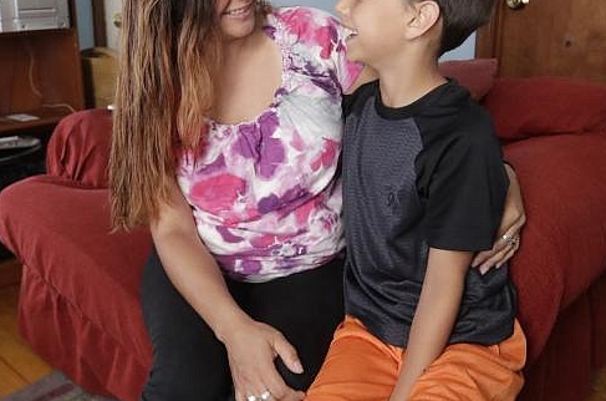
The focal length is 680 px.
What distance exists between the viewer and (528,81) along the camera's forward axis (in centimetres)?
181

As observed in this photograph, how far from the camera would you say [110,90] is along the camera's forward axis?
259 cm

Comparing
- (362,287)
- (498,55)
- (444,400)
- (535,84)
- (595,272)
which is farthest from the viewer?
(498,55)

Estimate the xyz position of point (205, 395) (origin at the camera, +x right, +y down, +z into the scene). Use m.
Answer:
(-0.14, 0.29, 1.02)

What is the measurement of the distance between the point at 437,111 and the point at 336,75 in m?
0.29

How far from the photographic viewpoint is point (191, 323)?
1.10 metres

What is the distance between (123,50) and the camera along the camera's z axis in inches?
41.6

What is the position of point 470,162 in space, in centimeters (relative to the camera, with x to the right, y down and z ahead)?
(23, -5, 91)

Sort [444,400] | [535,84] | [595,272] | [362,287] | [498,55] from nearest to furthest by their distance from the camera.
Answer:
1. [444,400]
2. [362,287]
3. [595,272]
4. [535,84]
5. [498,55]

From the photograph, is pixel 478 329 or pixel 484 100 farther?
pixel 484 100

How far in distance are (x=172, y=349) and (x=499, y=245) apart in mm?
525

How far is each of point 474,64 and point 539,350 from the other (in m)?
0.94

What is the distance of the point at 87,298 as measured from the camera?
4.50ft

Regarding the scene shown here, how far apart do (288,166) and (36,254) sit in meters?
0.72

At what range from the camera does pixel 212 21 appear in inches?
42.1

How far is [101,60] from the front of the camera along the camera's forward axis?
8.52 ft

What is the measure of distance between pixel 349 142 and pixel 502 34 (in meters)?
1.59

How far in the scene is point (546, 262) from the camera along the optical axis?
1.11 meters

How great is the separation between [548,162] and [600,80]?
1.09 meters

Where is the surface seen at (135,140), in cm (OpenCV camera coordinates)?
(-27, -10, 108)

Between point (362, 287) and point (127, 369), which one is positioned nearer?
point (362, 287)

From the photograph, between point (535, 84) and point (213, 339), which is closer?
point (213, 339)

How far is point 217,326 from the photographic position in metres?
1.03
